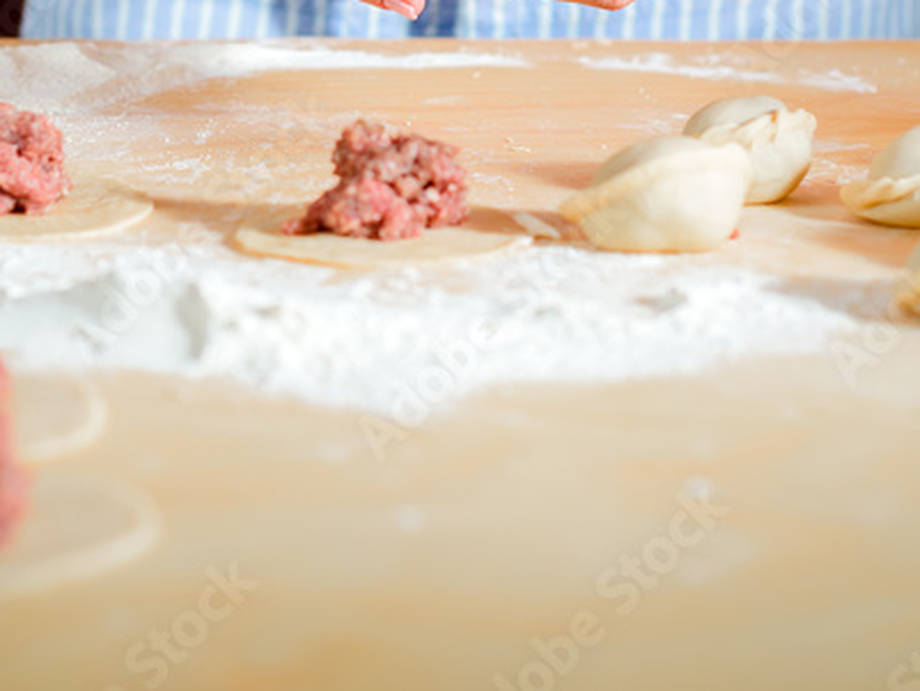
Query: wondering how long the folded dumpling located at x=664, y=196 is
[cm] Round it.
Result: 6 cm
Query: What's the camera depth reading for the folded dumpling located at x=664, y=196 in cm? Round it.
Result: 85 cm
